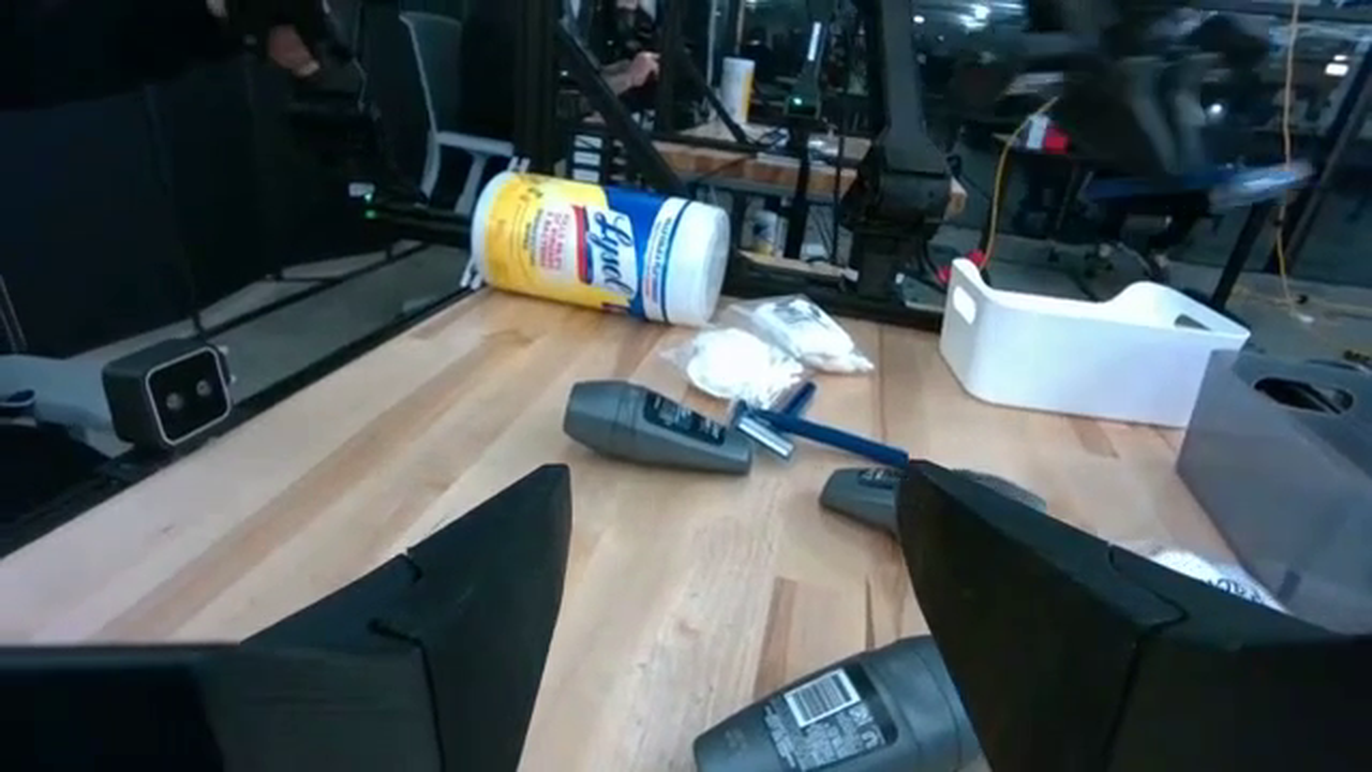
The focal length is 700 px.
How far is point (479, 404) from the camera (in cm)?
45.9
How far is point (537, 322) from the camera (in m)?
0.596
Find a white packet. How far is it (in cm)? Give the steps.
Location: (787, 320)
Opposite edges: (754, 303), (873, 367)
Size in the image = sqrt((873 - 754)^2 + (367 - 303)^2) = 135 px
Physical size: about 10.9 cm
Distance = focal length * physical size / size in the image = 700 * 10.9 / 135 = 56.5 cm
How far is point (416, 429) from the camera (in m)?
0.421
